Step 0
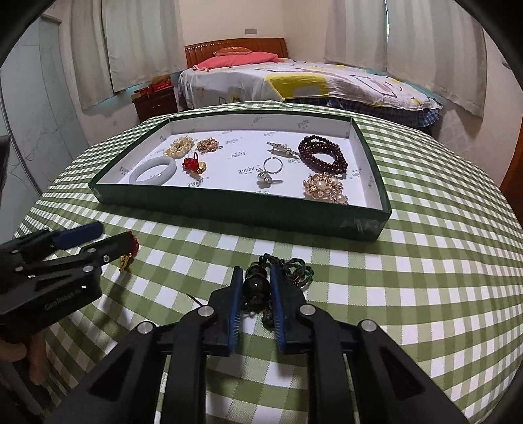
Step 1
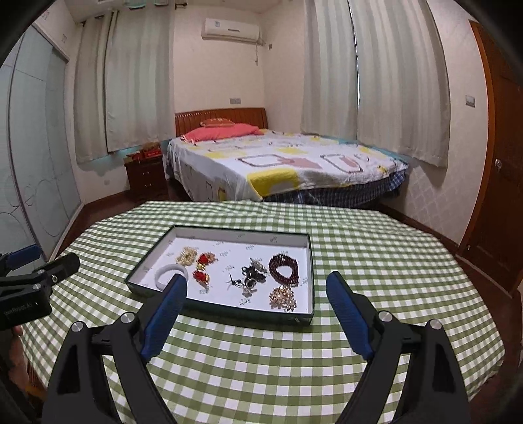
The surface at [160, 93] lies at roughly 1.828 meters from the camera.
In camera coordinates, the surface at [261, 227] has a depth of 0.505 meters.
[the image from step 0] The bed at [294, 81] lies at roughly 0.478 meters from the camera.
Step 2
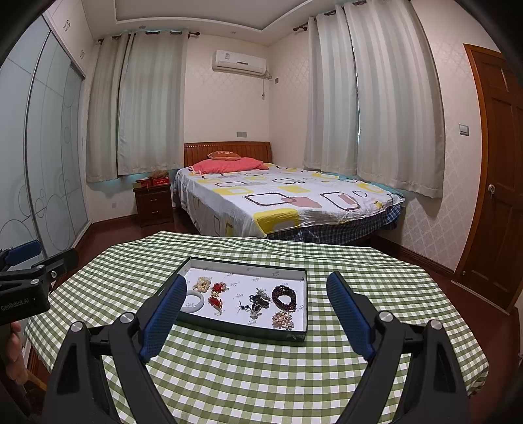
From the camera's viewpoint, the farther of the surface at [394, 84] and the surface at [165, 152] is the surface at [165, 152].
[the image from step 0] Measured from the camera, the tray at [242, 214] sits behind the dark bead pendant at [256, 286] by 0.047 meters.
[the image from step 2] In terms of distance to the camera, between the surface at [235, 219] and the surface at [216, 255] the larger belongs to the surface at [235, 219].
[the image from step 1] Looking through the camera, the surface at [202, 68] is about 2.020 meters away.
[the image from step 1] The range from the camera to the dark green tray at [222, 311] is 0.271 meters.
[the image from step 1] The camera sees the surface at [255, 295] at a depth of 0.320 meters.
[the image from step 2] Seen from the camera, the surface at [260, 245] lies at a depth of 0.721 meters.
